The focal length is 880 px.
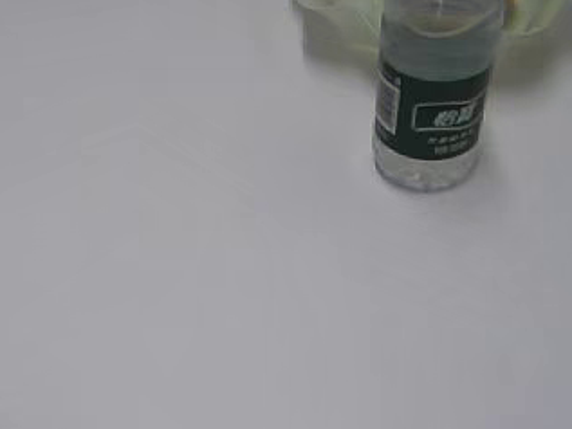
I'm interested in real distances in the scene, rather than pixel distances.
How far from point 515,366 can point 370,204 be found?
0.125 m

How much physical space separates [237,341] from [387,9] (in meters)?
0.180

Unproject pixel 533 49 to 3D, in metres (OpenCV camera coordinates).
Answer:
(0.160, -0.106, 0.591)

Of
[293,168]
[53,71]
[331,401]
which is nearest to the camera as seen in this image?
[331,401]

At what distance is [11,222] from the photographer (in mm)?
490

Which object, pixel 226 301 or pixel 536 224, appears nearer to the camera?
pixel 226 301

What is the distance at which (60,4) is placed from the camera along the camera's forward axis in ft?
2.121

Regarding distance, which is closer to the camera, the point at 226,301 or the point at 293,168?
the point at 226,301

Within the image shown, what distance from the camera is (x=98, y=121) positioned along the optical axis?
1.811 ft

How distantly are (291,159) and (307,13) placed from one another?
15.1 centimetres

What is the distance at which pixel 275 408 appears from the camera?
0.401m

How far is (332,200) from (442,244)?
0.217ft

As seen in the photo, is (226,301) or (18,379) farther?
(226,301)

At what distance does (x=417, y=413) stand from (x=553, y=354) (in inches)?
2.88

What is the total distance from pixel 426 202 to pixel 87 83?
0.777 feet

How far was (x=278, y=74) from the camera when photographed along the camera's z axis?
0.580 meters

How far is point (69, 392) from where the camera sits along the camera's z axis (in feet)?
1.345

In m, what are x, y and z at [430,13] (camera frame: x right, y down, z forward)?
(0.068, -0.094, 0.427)

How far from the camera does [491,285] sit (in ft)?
1.475

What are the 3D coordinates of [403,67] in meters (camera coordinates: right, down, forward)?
(0.058, -0.073, 0.450)

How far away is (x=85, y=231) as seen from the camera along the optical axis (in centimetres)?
48.4

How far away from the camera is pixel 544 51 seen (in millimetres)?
589

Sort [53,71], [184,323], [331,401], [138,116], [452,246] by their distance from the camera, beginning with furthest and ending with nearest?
[53,71] → [138,116] → [452,246] → [184,323] → [331,401]
